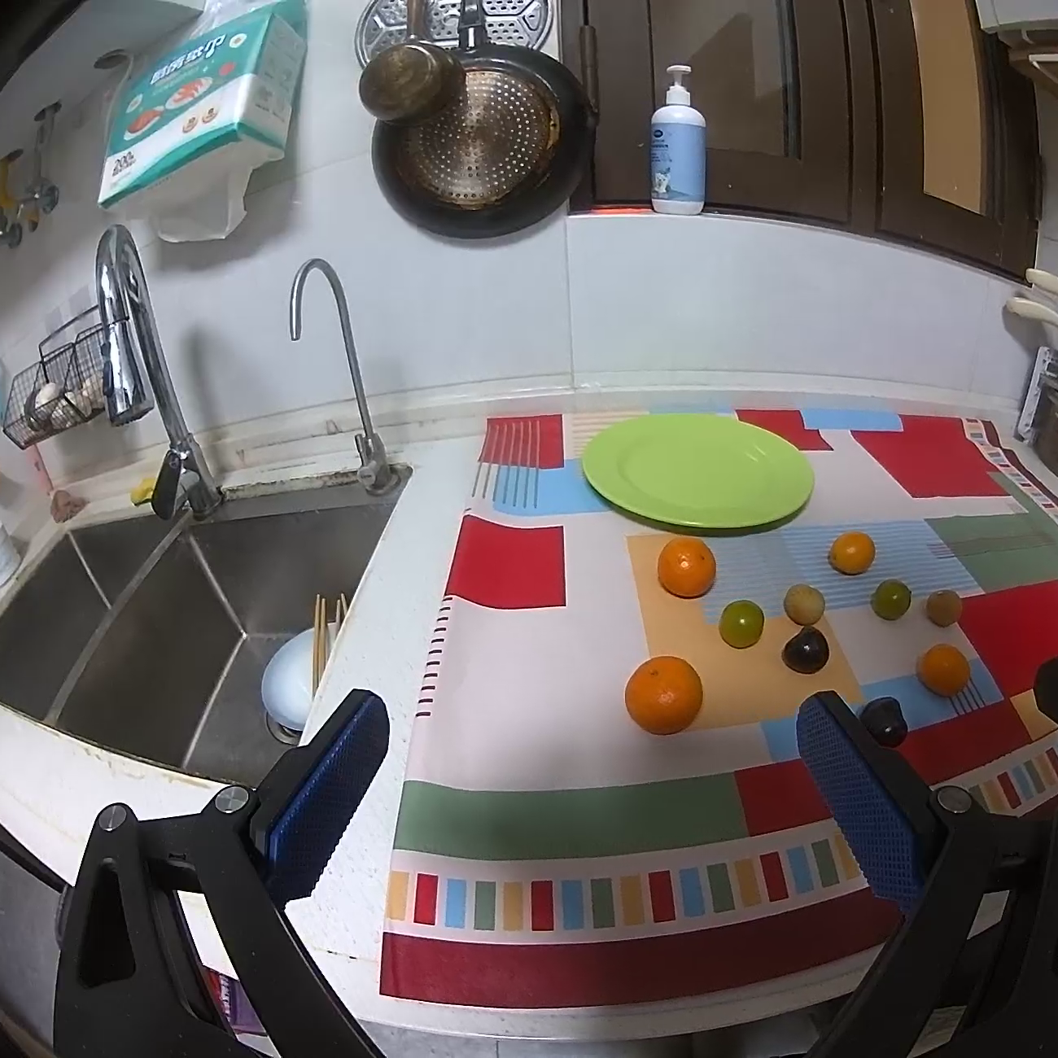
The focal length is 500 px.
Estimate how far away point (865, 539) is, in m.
0.339
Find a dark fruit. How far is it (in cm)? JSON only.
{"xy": [881, 718], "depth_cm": 22.6}
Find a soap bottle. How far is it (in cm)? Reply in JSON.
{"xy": [678, 145], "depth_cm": 38.8}
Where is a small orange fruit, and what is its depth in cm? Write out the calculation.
Position in the image: (664, 692)
Opposite edges: (636, 723), (692, 667)
Size in pixels = sqrt((692 - 636)^2 + (723 - 667)^2) = 79 px
Physical size: about 4.0 cm
Distance from the camera = focal length * physical size / size in pixels = 500 * 4.0 / 79 = 25.3 cm
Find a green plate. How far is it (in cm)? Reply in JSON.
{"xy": [701, 472], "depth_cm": 46.9}
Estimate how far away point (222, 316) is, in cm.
44.7
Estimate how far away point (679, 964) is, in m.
0.156
